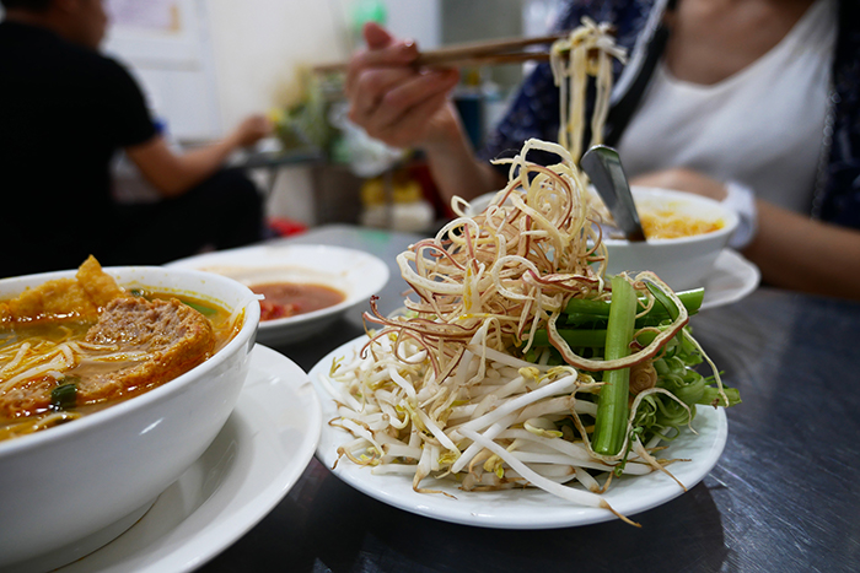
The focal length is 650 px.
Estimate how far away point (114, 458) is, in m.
0.231
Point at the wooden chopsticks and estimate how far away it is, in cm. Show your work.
Position in the image: (476, 53)
Opposite edges: (313, 68), (566, 36)
Size in the image = √((566 − 313)² + (68 − 36)²) = 255 px
True size ≈ 21.6 cm
Depth = focal length × true size / size in the image = 650 × 21.6 / 255 = 55.1 cm
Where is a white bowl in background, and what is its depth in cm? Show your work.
Position in the image: (300, 271)
Opposite edges: (170, 264), (381, 288)
Size in the image = √((381 − 170)² + (288 − 264)²) = 212 px
True size ≈ 18.9 cm
Depth = focal length × true size / size in the image = 650 × 18.9 / 212 = 57.9 cm
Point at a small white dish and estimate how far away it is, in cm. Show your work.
Position in the image: (522, 498)
Opposite edges: (320, 458), (695, 484)
Size in the image = √((695 − 320)² + (484 − 458)²) = 376 px
True size ≈ 16.2 cm
Depth = focal length × true size / size in the image = 650 × 16.2 / 376 = 28.0 cm
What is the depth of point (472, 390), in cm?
31.9
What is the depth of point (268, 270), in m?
0.582
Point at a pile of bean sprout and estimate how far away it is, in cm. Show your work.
Position in the image: (483, 346)
Opposite edges: (424, 490), (579, 173)
Size in the image = √((579 − 424)² + (490 − 173)²) = 353 px
True size ≈ 17.4 cm
Depth = focal length × true size / size in the image = 650 × 17.4 / 353 = 32.0 cm
